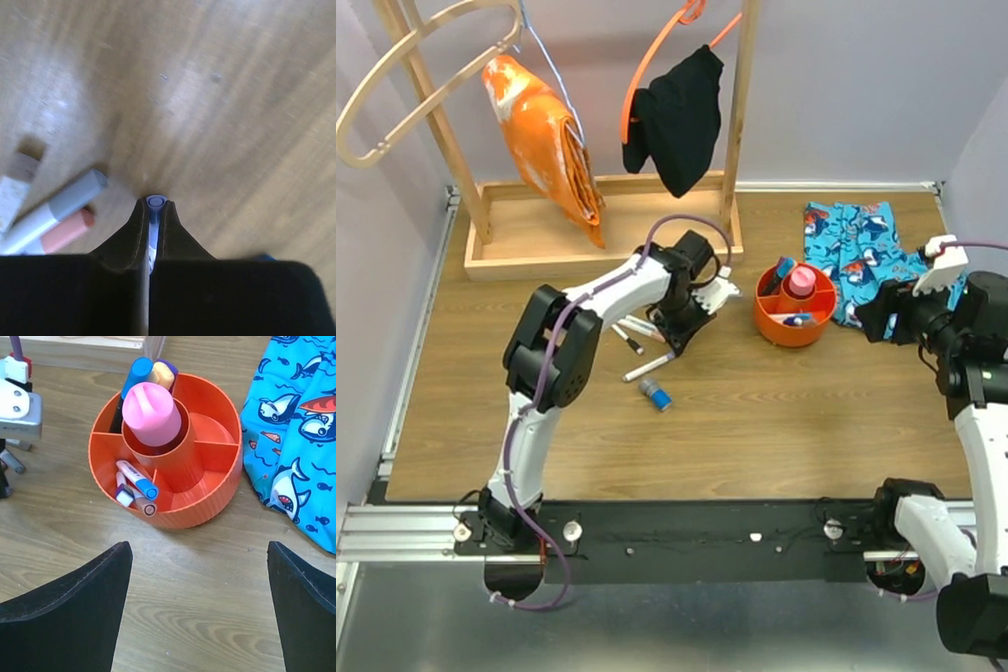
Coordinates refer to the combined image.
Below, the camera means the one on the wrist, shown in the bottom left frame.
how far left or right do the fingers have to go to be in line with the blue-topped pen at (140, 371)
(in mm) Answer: left by 51 millimetres
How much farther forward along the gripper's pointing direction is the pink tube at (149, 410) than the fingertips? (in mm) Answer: 131 millimetres
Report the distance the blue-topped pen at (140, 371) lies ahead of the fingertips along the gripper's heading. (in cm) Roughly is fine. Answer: 18 centimetres
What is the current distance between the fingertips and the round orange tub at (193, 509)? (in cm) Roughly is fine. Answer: 15 centimetres
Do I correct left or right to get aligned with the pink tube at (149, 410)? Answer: left
